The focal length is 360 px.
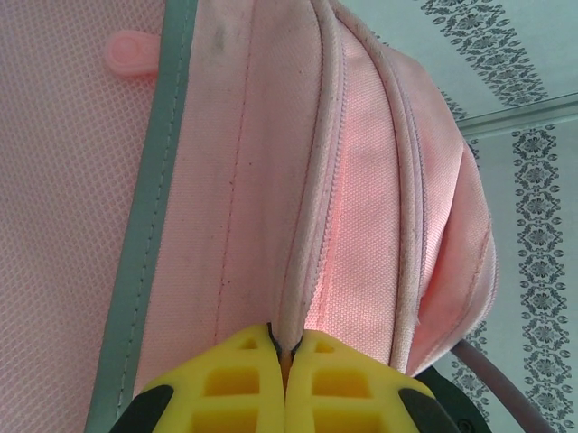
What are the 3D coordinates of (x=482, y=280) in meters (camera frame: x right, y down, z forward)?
(0.074, 0.023, 0.130)

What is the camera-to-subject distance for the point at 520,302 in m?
0.675

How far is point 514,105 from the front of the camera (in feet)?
2.211

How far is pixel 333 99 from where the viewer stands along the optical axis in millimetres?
94

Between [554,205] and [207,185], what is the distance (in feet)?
2.471

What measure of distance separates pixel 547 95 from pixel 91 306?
0.785 metres

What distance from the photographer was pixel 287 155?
0.321 ft

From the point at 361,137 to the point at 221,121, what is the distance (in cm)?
4.5

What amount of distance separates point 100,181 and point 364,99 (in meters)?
0.090

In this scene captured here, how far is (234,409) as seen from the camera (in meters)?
0.061

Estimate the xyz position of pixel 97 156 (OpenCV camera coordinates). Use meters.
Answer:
(-0.061, -0.021, 0.117)

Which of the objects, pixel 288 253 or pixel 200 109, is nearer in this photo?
pixel 288 253

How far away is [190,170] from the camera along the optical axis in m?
0.115

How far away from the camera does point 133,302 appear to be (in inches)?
4.30

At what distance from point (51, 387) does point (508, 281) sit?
0.782 metres

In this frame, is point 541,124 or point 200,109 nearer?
point 200,109

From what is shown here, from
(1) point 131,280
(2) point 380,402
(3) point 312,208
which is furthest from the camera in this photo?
(1) point 131,280

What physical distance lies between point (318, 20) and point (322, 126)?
0.113 ft

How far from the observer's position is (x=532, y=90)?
61.5 centimetres

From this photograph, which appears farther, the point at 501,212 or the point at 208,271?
the point at 501,212

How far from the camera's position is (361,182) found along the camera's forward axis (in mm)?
112

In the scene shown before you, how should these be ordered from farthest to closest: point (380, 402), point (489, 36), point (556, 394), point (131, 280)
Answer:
point (556, 394) → point (489, 36) → point (131, 280) → point (380, 402)

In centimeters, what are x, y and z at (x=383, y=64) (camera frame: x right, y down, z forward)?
(3.3, -5.2, 11.7)
